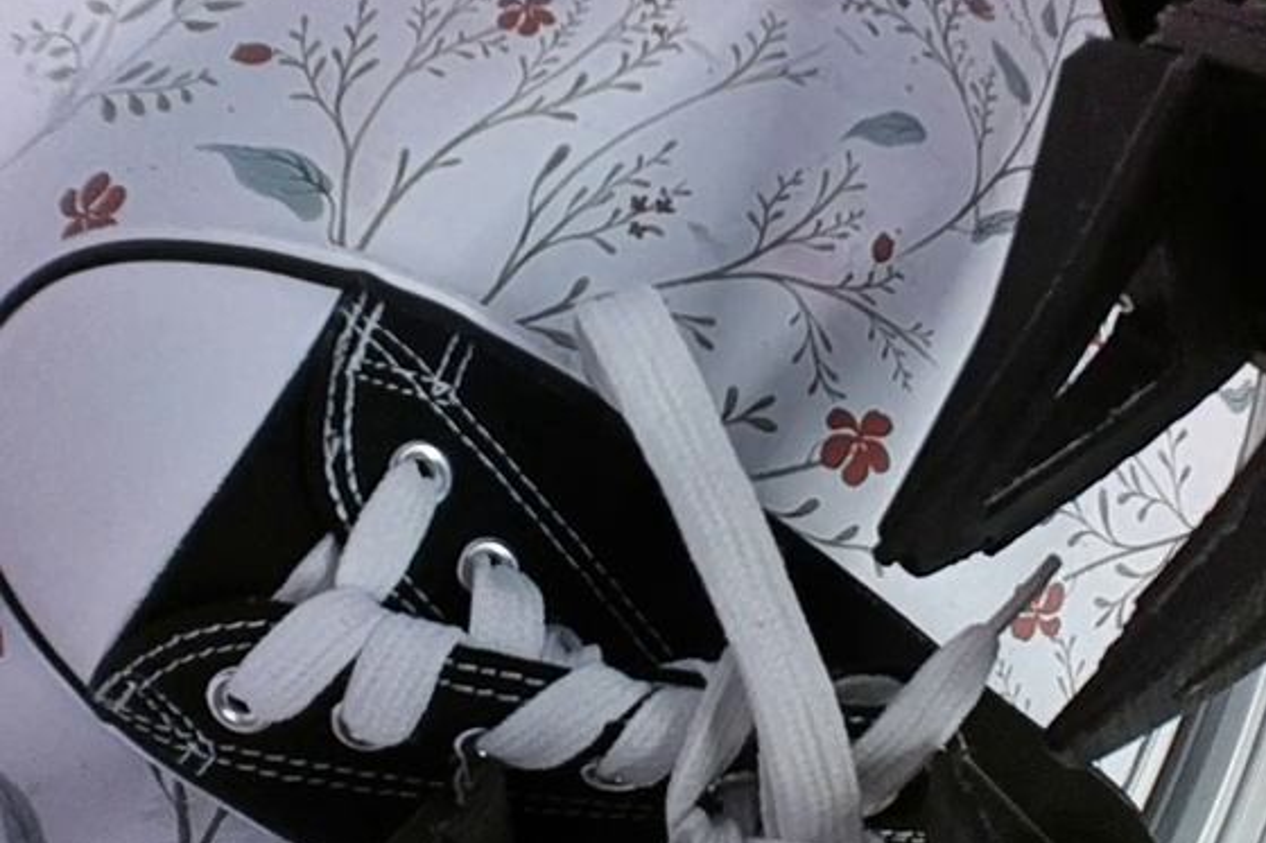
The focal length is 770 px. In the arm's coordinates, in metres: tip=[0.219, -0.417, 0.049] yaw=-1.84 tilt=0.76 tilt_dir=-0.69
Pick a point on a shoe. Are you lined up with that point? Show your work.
Shoe: pixel (333, 543)
Where the gripper would land if lowered straight down: (719, 800)
Error right in the picture ~ -0.051 m
Error up in the picture ~ 0.034 m
Picture right, in the arm's axes = (cos(yaw), sin(yaw)) = (cos(-1.84), sin(-1.84)) = (-0.266, -0.964)
Picture up, in the arm's axes = (-sin(yaw), cos(yaw)) = (0.964, -0.266)
Move = error right * picture right + error up * picture up = -0.051 * (-0.266, -0.964) + 0.034 * (0.964, -0.266) = (0.046, 0.040) m
Goal = tip + move = (0.219, -0.417) + (0.046, 0.040) = (0.265, -0.377) m
Length of the move = sqrt(0.046**2 + 0.040**2) = 0.061 m
Lined up (within 0.02 m)? 0.061 >= 0.02, so no
